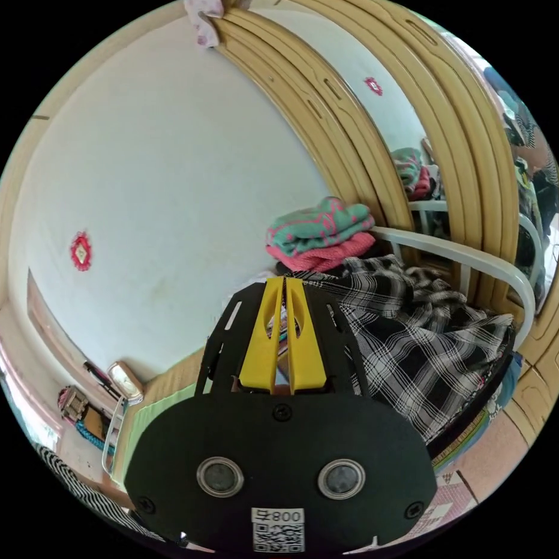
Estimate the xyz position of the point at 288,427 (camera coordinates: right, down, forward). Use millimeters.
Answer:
(3, 45, 39)

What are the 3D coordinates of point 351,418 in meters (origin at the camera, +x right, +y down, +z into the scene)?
(0.023, 0.045, 0.040)

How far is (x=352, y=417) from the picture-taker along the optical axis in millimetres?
40

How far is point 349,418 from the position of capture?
4.0cm

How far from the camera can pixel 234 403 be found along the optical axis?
0.150 feet

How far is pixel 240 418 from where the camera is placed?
0.041m

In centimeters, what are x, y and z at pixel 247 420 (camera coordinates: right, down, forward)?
(-1.0, 4.4, 4.1)

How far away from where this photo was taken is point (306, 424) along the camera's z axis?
40mm

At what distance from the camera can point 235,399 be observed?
0.047 meters

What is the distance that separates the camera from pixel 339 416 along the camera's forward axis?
41mm

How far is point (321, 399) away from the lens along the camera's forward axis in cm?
4.7

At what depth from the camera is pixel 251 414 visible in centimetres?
4.3
